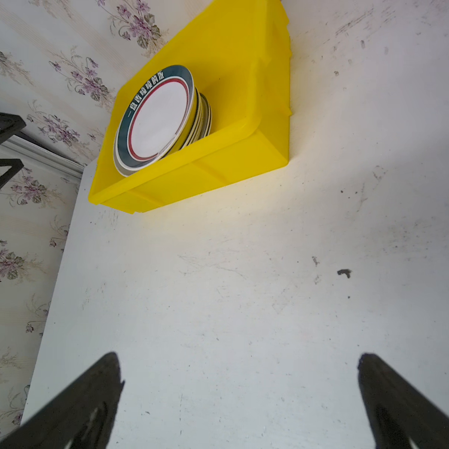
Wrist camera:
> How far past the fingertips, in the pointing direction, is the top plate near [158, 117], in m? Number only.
0.406
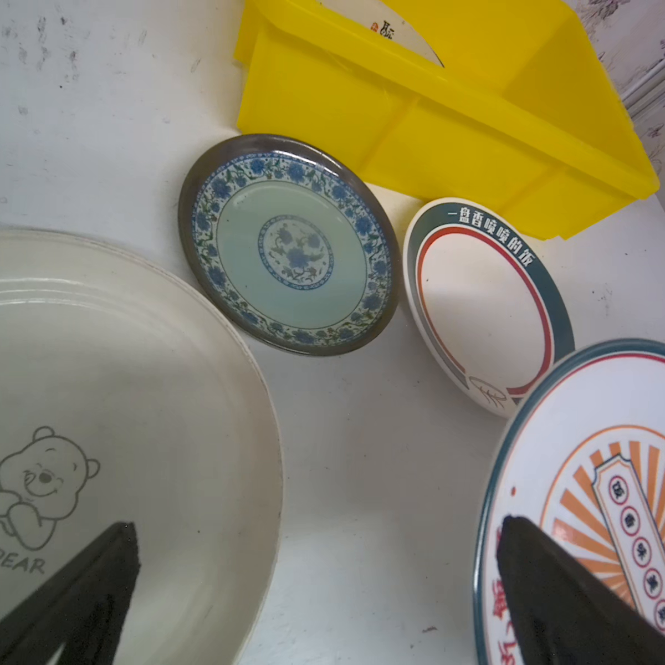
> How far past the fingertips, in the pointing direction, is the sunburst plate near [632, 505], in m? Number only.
0.050
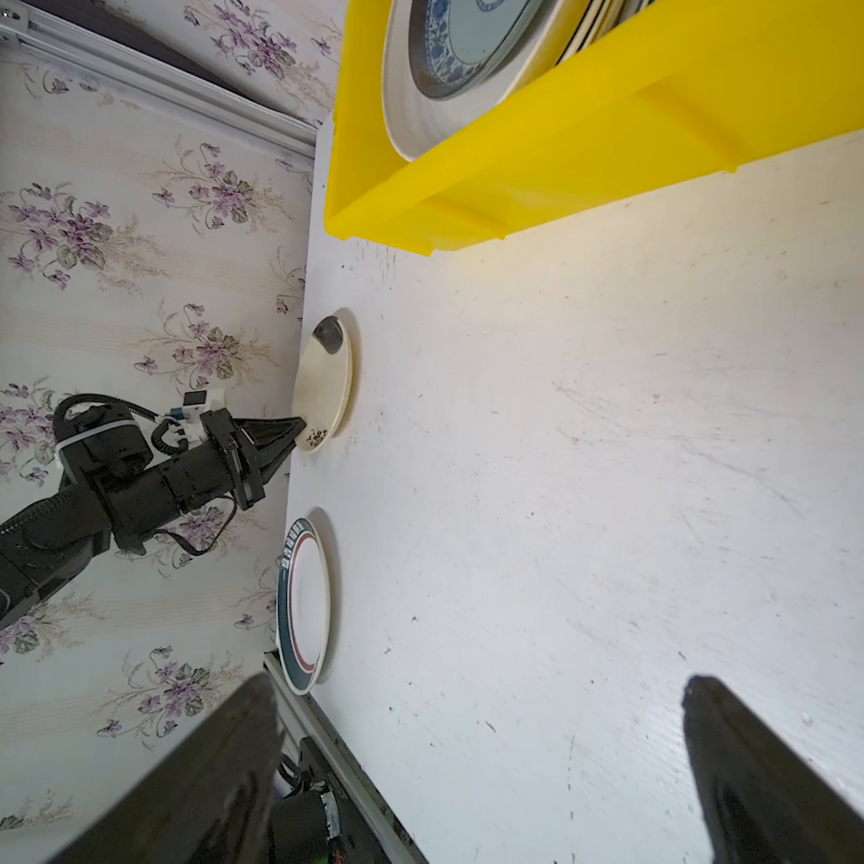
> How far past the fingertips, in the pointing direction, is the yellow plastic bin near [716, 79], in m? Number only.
0.110
